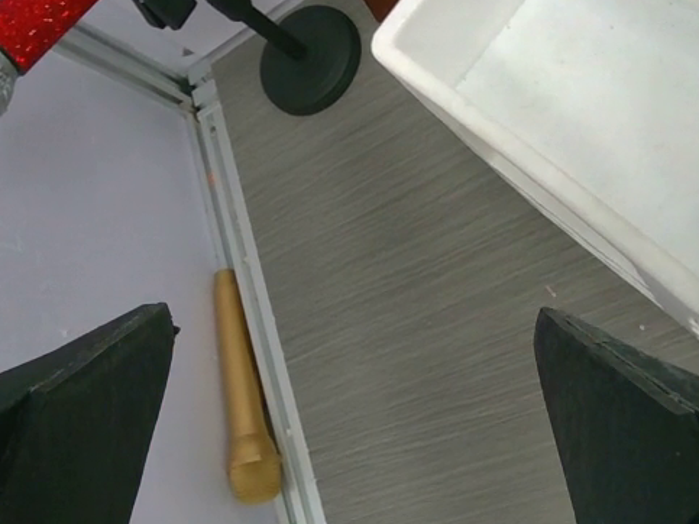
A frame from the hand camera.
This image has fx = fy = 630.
Input: What depth would a depth sensor at the camera report for the point at column 99, row 366? [m] Answer in JSON.
Output: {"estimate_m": 0.108}
Input: How do the point at column 207, row 309 and the point at column 99, row 372 compare, which is closer to the camera? Answer in JSON.
Output: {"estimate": "point at column 99, row 372"}
Input: Depth estimate for the point at column 683, row 122, please. [m] Answer in JSON.
Output: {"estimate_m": 0.249}
Input: The point at column 500, row 209 — depth? [m] Answer in JSON.
Output: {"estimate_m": 0.493}
